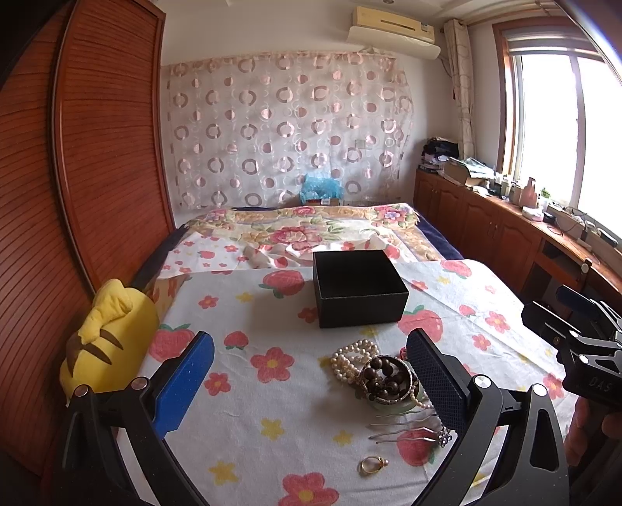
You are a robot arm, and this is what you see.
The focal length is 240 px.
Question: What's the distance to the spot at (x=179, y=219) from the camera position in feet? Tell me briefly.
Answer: 6.9 ft from the camera.

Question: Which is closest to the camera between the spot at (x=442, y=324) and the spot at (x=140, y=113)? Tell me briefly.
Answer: The spot at (x=442, y=324).

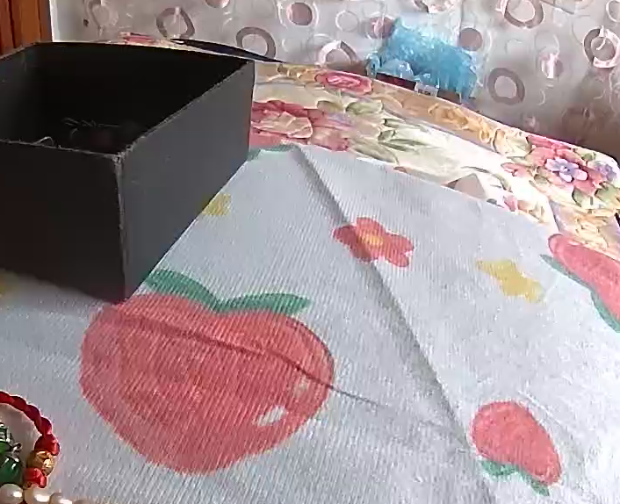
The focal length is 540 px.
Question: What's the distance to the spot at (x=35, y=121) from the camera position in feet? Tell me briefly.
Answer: 0.9 ft from the camera.

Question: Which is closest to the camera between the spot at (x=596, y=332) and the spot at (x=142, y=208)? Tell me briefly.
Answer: The spot at (x=142, y=208).

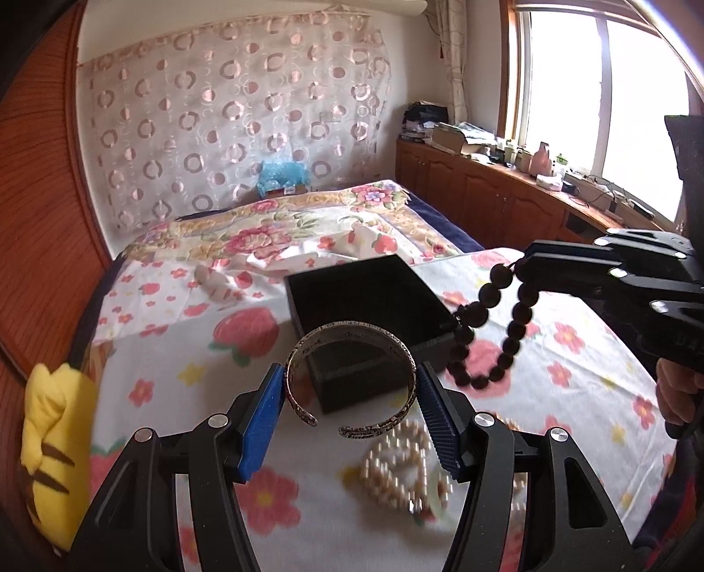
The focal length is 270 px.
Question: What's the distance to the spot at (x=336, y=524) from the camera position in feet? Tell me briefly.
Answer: 0.5 ft from the camera.

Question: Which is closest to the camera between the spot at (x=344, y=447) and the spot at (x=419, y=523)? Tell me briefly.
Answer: The spot at (x=419, y=523).

